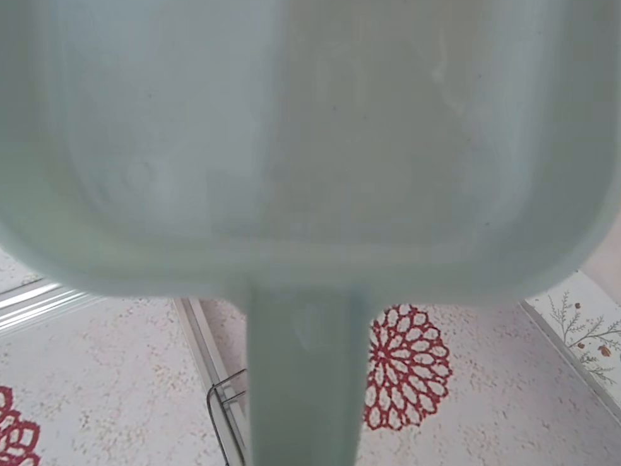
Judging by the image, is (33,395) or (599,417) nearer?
(33,395)

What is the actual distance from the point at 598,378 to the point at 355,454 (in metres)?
0.488

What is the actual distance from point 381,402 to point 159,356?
0.270m

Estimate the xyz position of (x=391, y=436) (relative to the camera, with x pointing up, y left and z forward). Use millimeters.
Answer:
(-218, -91, 475)

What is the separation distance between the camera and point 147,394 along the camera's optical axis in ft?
1.549

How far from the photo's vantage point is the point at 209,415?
0.443 m

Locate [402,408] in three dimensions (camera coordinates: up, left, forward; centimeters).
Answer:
(-19.5, -10.7, 49.5)

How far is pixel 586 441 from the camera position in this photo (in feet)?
1.604

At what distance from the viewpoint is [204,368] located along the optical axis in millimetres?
478

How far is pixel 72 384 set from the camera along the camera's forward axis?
0.473 meters

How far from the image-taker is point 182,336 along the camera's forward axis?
20.32 inches

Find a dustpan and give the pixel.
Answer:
(288, 76)

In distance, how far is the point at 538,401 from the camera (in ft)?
1.675

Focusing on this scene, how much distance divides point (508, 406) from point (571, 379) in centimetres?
9.5

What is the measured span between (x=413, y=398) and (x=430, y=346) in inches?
2.77

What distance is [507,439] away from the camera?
0.484 m
